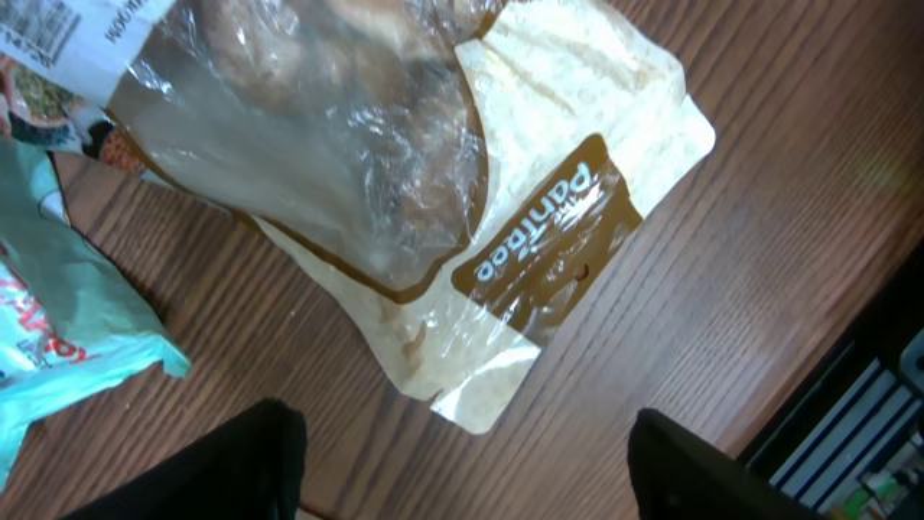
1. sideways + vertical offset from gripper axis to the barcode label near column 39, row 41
Left 8.9 cm and up 7.1 cm
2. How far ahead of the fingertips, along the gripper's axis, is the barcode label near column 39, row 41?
~3.8 cm
